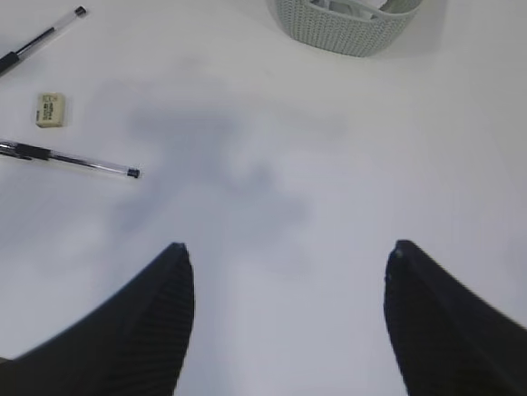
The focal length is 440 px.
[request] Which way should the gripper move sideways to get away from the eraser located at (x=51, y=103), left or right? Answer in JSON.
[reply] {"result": "right"}
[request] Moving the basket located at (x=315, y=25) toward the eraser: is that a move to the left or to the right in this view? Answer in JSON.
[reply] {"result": "left"}
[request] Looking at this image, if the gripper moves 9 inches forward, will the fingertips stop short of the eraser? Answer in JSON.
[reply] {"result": true}
